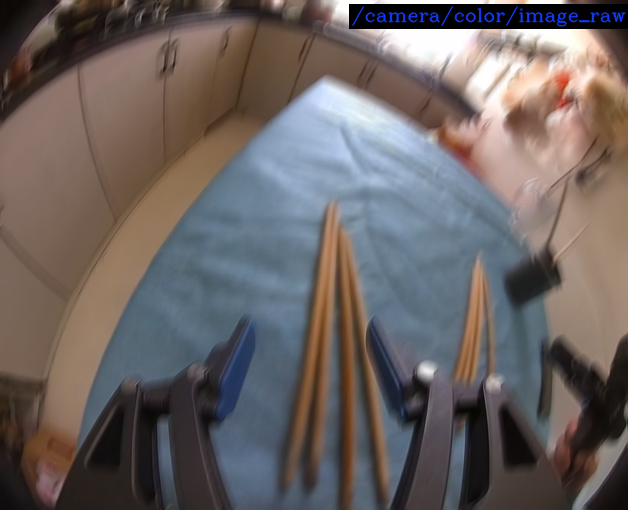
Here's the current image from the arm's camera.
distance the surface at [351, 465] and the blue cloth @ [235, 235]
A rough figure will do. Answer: 19cm.
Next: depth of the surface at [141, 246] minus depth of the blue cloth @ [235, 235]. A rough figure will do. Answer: 65cm.
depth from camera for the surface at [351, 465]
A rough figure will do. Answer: 12cm.
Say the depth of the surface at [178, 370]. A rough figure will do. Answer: 12cm.
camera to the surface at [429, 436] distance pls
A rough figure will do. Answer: 5cm.
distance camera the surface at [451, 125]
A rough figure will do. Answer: 100cm.
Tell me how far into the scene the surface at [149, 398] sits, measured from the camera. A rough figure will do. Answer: 6cm.
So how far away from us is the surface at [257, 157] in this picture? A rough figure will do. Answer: 23cm.
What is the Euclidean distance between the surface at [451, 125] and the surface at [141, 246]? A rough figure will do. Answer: 163cm.
